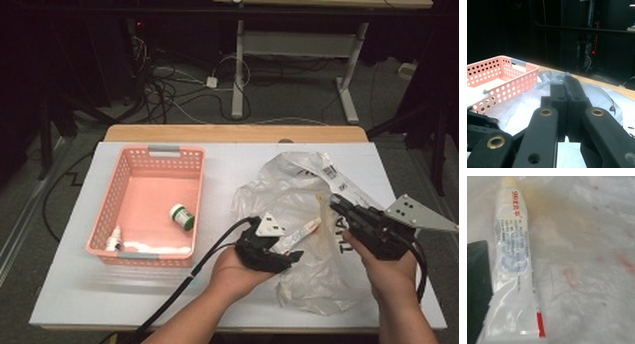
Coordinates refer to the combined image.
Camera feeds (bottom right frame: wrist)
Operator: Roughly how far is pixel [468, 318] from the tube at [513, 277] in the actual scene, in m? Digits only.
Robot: 0.074
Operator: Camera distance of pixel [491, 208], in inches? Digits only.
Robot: 7.8
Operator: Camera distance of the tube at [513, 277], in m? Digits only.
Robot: 0.156
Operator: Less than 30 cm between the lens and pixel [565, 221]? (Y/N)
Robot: Y.
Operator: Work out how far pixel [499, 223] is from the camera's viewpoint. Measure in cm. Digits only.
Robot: 17.5
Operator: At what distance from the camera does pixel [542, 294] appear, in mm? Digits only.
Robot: 159
